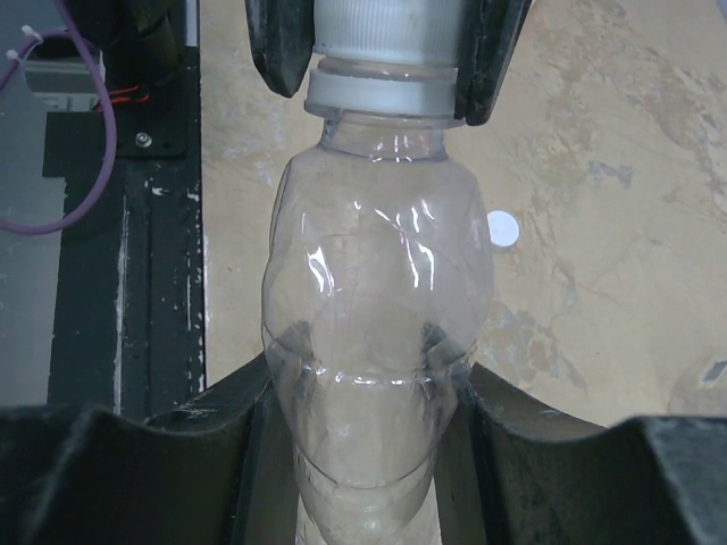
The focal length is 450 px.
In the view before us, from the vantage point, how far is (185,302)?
14.64 inches

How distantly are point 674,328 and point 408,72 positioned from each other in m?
0.496

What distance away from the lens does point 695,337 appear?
0.455 m

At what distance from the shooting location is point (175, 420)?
0.232 feet

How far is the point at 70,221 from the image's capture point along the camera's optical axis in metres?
0.347

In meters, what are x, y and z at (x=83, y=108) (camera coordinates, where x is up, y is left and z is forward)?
(0.156, 0.264, 0.403)

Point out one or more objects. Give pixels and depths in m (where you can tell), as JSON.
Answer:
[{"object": "white cap", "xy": [501, 229], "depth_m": 0.439}, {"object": "small clear bottle", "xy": [375, 329]}]

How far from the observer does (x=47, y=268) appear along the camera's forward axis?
35.7 centimetres

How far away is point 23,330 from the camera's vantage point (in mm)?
340

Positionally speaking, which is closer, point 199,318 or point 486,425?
point 486,425

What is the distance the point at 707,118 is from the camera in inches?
21.88

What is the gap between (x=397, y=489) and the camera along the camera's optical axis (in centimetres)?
9.1

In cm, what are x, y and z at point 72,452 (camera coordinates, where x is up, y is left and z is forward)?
(-1.3, 2.2, 3.3)

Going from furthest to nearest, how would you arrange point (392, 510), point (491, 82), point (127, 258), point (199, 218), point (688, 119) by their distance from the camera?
point (688, 119) → point (199, 218) → point (127, 258) → point (392, 510) → point (491, 82)

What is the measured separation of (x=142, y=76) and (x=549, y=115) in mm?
425

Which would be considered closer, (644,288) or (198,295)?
(198,295)

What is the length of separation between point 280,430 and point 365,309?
0.033 meters
